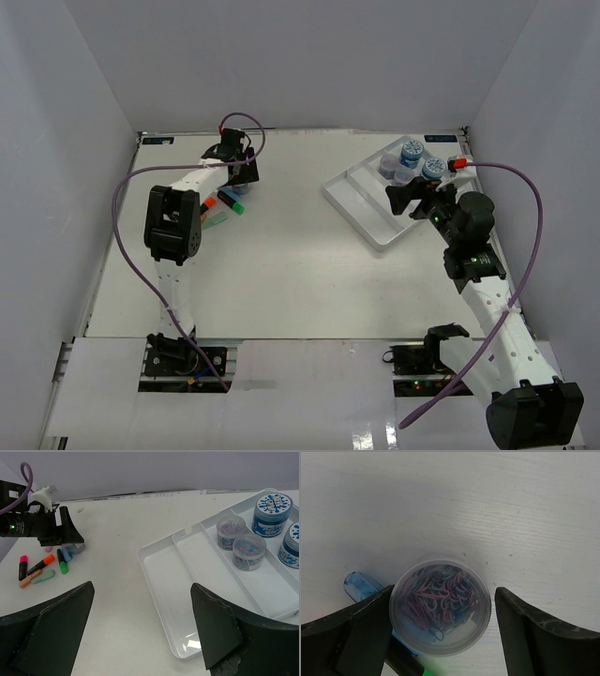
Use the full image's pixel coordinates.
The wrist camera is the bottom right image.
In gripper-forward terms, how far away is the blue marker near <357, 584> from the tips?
0.007 metres

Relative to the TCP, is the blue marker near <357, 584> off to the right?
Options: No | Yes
No

